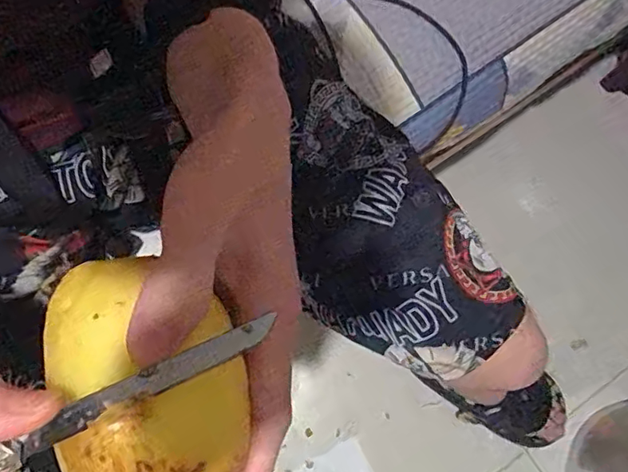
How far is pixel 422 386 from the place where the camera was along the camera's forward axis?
0.915 m

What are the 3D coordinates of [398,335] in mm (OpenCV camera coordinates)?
(68, 80, 433)

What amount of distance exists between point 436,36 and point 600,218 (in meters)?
0.839

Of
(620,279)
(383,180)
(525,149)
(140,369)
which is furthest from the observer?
(525,149)

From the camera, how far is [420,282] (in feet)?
1.363

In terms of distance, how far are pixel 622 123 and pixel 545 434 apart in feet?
2.229

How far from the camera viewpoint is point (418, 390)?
0.917 meters

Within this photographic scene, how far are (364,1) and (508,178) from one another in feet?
3.121

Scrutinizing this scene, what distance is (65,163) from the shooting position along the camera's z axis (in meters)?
0.400

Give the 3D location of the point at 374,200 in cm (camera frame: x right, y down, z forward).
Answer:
(4.7, -2.8, 41.3)

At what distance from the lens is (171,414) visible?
0.170 meters

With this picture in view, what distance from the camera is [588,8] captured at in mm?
663

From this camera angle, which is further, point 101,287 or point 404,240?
point 404,240

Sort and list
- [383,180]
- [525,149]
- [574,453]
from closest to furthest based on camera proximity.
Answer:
[383,180] < [574,453] < [525,149]

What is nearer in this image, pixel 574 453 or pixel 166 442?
pixel 166 442

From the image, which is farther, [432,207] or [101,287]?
[432,207]

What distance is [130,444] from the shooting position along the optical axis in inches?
6.47

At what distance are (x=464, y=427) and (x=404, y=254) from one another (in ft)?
1.968

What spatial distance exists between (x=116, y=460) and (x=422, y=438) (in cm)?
82.4

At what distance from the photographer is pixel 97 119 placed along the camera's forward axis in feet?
1.299

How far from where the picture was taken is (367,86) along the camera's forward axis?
58.9 cm

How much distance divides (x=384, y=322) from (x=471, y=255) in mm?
89

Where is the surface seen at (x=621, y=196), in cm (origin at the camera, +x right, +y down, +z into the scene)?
(66.9, -8.6, 118.2)
